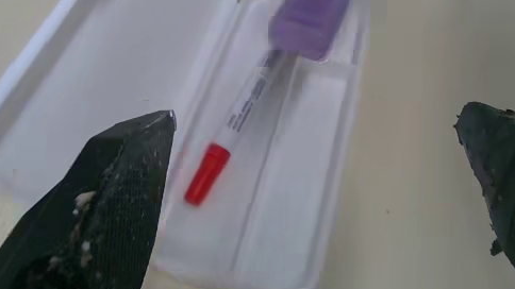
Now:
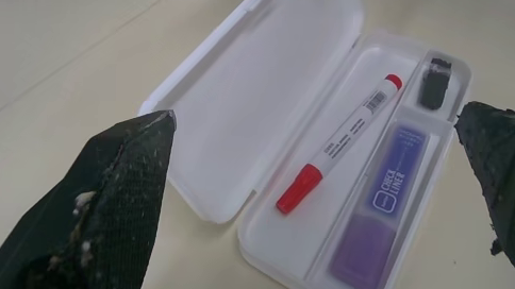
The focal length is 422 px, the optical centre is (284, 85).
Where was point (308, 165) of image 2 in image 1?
[212, 144]
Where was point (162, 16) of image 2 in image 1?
[4, 2]
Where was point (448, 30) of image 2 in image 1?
out of view
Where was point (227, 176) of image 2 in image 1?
hidden
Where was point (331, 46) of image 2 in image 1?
[213, 4]
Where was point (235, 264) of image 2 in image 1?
[150, 276]
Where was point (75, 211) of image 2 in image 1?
on the gripper
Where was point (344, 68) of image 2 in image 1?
[233, 26]
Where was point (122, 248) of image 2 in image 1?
on the gripper
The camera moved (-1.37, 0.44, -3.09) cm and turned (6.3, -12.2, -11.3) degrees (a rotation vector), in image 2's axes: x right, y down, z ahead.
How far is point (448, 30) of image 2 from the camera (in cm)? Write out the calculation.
In image 1: out of view, so can't triangulate
Depth by eye ≈ 34.2 cm
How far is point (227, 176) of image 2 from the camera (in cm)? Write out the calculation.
In image 1: hidden, so can't triangulate
Depth by eye ≈ 23.5 cm
